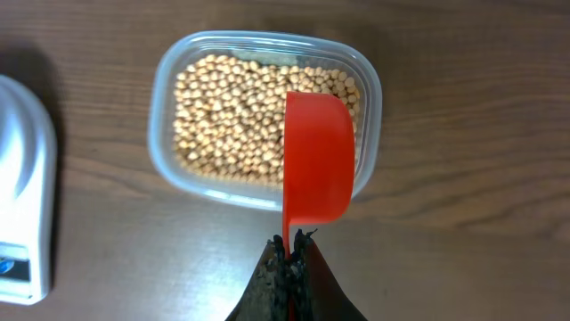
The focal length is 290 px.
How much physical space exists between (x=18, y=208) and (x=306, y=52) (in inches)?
11.93

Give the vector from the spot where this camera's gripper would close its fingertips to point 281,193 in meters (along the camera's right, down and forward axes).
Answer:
(0.000, -0.010, 0.114)

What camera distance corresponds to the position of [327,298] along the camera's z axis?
6.2 cm

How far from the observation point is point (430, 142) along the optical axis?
0.258 m

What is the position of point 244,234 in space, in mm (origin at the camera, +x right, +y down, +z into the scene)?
(-36, 71, 275)

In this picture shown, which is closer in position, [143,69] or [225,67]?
[225,67]

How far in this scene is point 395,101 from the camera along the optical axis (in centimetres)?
26.0

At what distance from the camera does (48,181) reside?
0.908ft

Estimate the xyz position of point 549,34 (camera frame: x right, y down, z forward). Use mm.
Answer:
(230, -108, 248)

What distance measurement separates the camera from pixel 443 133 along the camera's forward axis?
25.7 cm

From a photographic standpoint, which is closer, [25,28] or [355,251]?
[355,251]

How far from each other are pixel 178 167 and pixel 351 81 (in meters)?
0.142

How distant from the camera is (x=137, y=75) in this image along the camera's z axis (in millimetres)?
283

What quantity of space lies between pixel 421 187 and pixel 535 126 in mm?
111

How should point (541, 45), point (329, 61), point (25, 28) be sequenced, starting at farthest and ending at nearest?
point (25, 28)
point (541, 45)
point (329, 61)

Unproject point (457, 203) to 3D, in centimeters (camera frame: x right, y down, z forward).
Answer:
(15.7, 4.0, 25.7)

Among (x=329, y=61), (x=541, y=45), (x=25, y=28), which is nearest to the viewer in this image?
(x=329, y=61)

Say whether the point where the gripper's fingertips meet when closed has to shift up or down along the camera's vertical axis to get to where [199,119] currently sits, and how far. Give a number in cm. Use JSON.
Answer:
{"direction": "up", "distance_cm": 6.6}

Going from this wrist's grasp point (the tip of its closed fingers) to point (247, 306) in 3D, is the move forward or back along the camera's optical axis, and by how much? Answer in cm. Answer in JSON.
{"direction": "back", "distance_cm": 3.3}

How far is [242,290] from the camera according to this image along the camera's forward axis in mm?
276

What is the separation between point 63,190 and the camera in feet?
0.960

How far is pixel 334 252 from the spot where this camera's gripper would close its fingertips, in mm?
186

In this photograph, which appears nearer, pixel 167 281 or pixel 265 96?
pixel 265 96

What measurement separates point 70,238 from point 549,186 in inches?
17.91

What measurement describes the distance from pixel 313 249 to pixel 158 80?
17.7cm

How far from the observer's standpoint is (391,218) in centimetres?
26.2

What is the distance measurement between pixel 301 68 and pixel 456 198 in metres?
0.179
